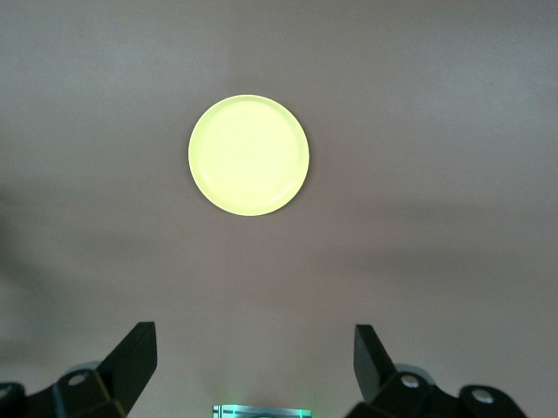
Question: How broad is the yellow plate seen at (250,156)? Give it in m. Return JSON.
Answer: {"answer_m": 0.185}

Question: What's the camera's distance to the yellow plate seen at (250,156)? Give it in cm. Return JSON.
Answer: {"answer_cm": 52.5}

